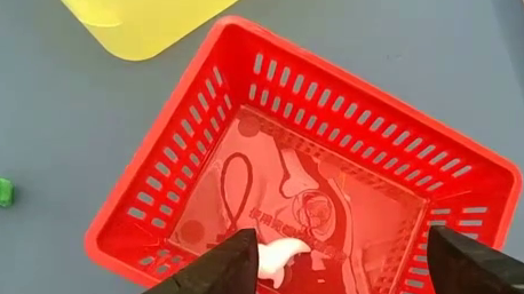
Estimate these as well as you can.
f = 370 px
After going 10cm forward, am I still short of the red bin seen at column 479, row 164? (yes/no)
No

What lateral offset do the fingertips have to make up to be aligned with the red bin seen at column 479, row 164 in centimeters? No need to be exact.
Right: 7cm

